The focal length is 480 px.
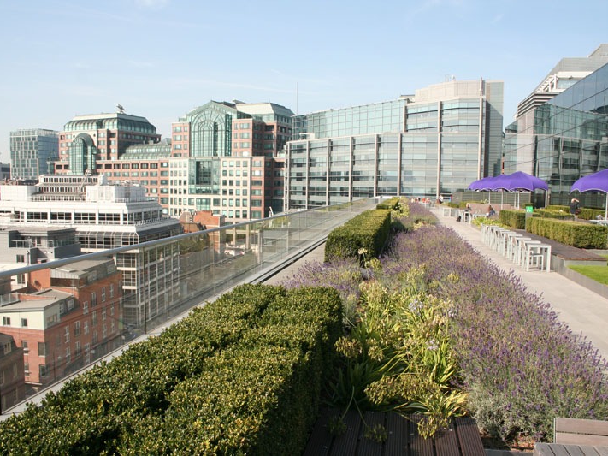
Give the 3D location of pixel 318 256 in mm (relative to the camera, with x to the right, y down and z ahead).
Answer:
(400, 772, 13143)

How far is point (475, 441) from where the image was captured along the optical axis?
3665mm

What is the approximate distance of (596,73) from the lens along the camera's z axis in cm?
2789

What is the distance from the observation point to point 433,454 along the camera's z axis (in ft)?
11.4

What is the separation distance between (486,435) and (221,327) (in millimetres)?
2527

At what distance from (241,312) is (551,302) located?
24.3 ft

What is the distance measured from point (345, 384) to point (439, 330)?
1574 mm

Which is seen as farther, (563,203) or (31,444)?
(563,203)

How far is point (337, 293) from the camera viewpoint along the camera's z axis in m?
5.57

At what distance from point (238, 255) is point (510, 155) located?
41.5 meters

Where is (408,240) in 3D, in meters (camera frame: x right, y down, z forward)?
(2.80, 0.35, 12.90)

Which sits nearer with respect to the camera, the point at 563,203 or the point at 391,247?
the point at 391,247

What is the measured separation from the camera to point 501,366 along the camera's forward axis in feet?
14.6

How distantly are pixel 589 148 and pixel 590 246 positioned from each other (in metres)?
15.8

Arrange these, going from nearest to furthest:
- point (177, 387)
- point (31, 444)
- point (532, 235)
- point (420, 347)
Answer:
1. point (31, 444)
2. point (177, 387)
3. point (420, 347)
4. point (532, 235)

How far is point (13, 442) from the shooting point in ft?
7.29

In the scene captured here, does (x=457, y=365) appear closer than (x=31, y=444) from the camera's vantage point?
No

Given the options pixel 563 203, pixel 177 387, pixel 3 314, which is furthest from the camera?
pixel 563 203

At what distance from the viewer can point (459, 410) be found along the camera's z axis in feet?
14.7

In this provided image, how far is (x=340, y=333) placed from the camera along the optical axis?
16.6 ft

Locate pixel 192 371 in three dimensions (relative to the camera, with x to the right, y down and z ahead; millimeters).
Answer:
(-749, 970, 3269)

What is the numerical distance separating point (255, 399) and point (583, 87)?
1332 inches

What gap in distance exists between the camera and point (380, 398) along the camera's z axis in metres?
4.17
